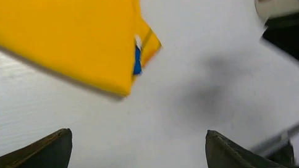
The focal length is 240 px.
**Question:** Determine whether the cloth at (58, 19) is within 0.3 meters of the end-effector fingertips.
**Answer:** Yes.

